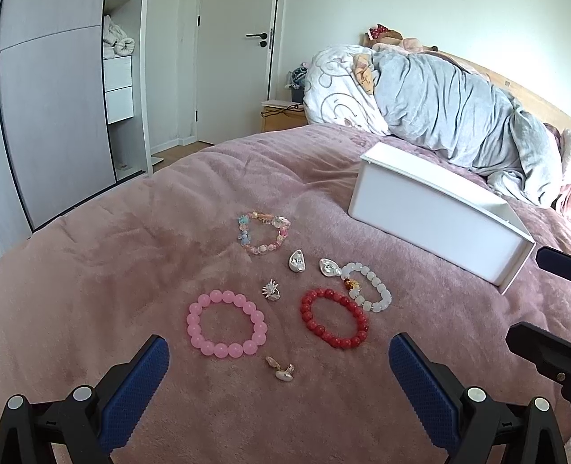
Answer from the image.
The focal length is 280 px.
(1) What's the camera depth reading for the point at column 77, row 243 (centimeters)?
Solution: 26.1 cm
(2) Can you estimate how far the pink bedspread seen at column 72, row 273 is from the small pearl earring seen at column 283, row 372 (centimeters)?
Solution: 23.4 cm
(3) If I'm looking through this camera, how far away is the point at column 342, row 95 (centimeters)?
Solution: 91.1 cm
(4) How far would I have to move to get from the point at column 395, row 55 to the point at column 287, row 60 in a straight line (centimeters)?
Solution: 102.4 cm
